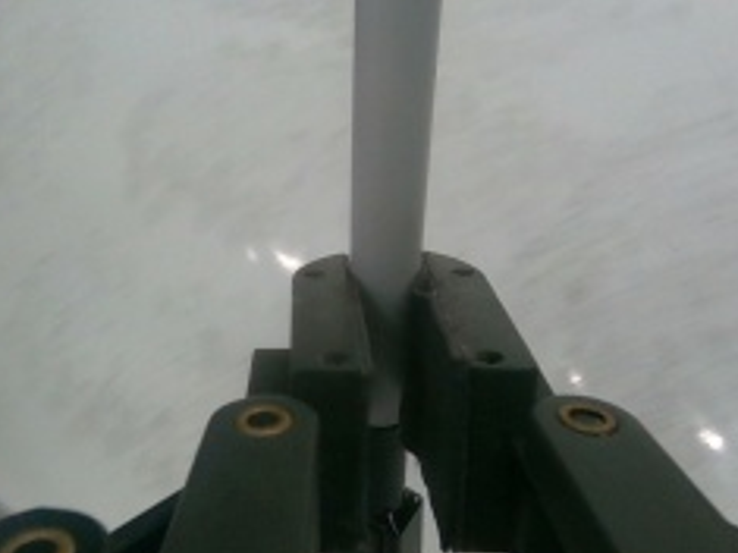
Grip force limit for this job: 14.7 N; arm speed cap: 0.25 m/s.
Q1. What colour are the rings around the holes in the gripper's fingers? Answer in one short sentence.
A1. The rings are a brassy gold colour.

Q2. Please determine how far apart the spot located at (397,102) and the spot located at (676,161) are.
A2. Roughly 6.0 in

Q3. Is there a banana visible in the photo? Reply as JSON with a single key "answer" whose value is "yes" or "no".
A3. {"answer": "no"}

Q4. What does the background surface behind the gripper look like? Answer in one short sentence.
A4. It is a pale, whitish surface with faint smudges and a few bright glints.

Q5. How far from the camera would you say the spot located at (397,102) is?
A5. Roughly 3.4 in

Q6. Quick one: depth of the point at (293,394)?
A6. Roughly 3.0 in

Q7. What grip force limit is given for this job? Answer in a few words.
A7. 14.7 N

